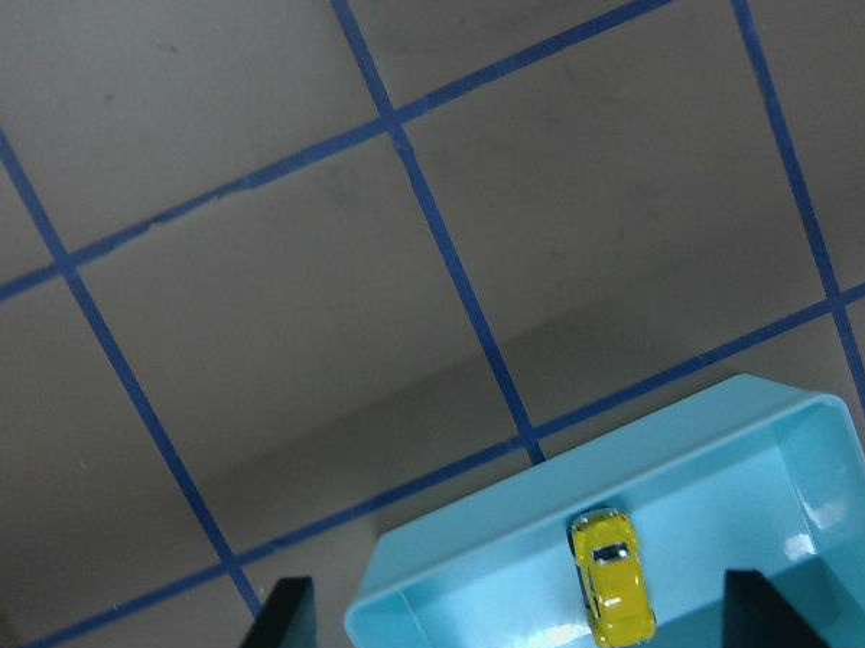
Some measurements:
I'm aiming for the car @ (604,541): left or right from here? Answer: right
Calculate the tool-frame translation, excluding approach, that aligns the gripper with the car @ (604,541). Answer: right by 8.5 centimeters; down by 10.9 centimeters
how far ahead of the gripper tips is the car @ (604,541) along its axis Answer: roughly 30.4 centimeters
